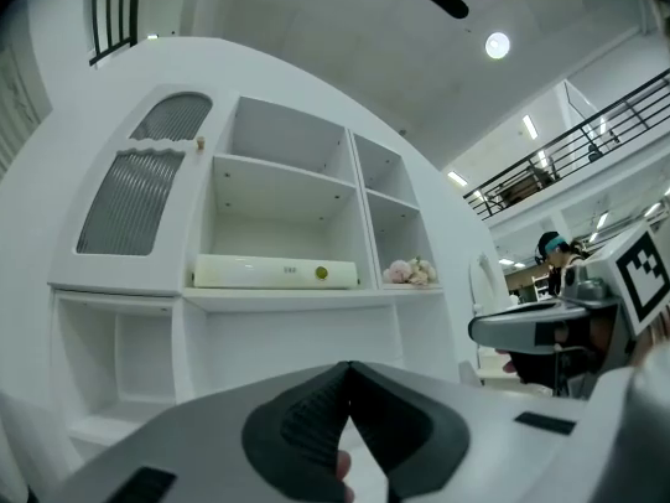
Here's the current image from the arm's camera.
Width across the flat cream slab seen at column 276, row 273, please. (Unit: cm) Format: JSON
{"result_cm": 5.8}

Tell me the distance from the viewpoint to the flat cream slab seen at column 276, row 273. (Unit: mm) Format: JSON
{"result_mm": 334}

